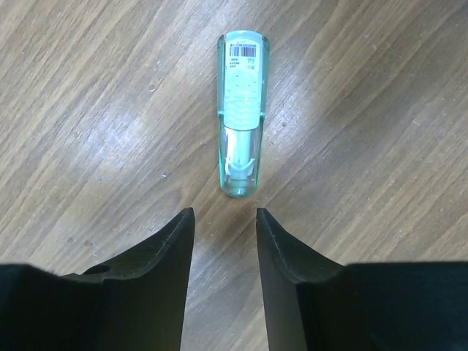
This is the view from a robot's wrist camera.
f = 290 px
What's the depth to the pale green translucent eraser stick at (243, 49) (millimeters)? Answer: around 142mm
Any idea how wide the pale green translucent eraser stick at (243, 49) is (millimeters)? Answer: around 24mm
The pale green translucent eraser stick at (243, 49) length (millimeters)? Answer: around 86mm
